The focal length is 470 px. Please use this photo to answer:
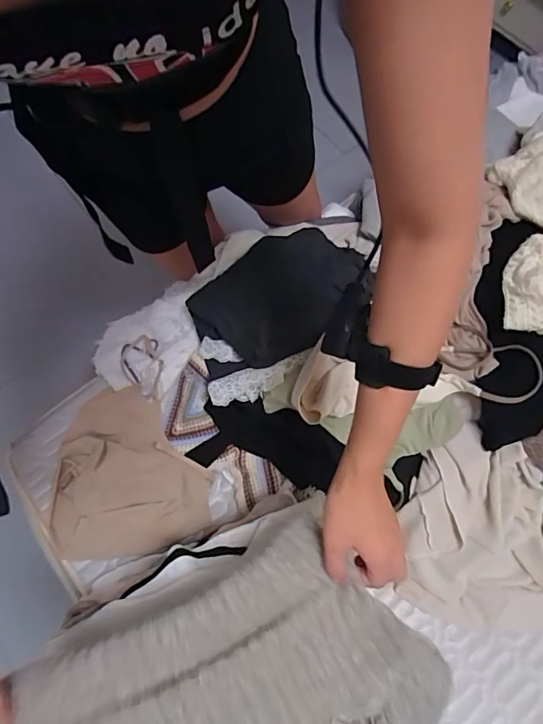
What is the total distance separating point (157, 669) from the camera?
14.71 inches

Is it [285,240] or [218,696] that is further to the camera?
[285,240]

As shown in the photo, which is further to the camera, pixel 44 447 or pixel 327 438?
pixel 44 447

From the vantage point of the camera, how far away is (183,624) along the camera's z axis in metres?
0.385

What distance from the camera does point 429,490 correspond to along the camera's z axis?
681mm

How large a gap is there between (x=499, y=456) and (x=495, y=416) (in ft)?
0.196

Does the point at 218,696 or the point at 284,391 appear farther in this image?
the point at 284,391

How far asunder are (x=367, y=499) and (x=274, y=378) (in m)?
0.293

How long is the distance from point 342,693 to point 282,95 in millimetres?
691

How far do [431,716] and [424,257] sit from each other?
0.399 metres

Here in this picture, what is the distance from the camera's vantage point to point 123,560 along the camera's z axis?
2.410 ft

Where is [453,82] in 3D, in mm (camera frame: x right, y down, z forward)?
(96, -148, 247)

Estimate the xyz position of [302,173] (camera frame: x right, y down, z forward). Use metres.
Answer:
(0.047, -0.289, 0.718)

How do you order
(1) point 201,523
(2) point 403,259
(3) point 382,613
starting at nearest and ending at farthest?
(2) point 403,259, (3) point 382,613, (1) point 201,523

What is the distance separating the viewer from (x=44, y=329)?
1366 millimetres

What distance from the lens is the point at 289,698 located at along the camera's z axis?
1.247ft

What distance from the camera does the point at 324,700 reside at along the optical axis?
1.274 feet

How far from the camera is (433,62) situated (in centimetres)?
23.7

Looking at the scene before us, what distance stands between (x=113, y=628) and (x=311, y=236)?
625mm

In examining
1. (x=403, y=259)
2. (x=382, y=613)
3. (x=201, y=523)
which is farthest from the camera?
(x=201, y=523)

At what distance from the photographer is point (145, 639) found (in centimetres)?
37.9

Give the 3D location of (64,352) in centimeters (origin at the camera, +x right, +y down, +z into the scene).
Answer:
(-61.7, -2.9, 139.7)

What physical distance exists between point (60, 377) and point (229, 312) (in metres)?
0.847
